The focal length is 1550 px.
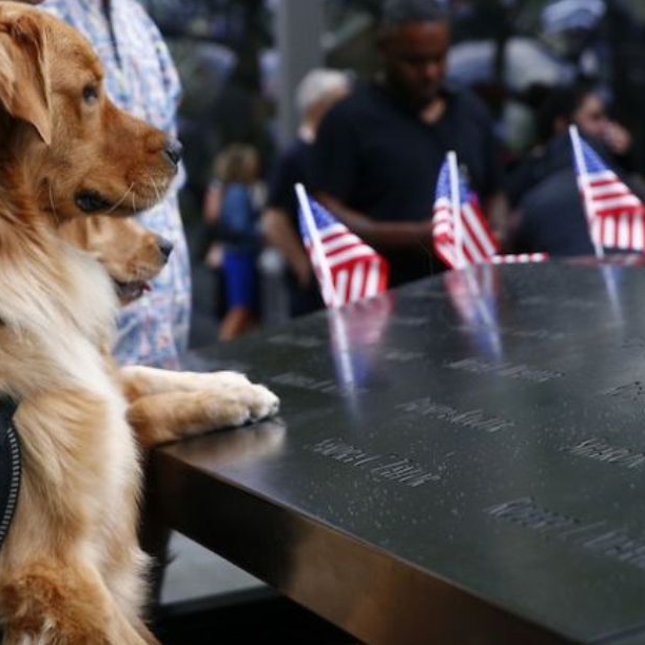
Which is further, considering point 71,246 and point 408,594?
point 71,246

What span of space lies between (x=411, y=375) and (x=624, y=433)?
0.71m

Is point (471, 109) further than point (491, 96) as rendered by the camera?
No

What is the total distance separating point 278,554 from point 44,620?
0.36 m

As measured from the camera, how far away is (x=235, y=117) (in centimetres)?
1764

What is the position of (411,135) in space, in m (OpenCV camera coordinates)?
(0.34, -0.71, 5.93)

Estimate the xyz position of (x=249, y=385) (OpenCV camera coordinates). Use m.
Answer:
(-0.14, 0.12, 2.92)

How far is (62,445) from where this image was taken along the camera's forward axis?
7.89 ft

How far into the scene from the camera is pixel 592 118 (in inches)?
296

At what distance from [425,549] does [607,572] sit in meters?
0.26

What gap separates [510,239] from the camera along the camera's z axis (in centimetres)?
595

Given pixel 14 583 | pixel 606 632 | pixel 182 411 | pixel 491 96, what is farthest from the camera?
pixel 491 96

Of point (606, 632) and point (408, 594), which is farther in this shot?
point (408, 594)

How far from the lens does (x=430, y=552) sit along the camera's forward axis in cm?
189

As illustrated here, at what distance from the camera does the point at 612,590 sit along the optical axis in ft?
5.52

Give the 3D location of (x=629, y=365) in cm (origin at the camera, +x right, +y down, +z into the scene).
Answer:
(54, 7, 278)

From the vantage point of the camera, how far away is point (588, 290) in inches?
143

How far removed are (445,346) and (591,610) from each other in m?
1.59

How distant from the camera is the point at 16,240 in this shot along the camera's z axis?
8.22 ft

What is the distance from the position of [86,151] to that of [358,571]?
101 centimetres

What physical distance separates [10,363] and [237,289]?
10.2m

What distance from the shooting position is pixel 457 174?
473 cm

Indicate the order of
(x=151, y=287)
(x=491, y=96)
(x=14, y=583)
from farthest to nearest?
(x=491, y=96)
(x=151, y=287)
(x=14, y=583)
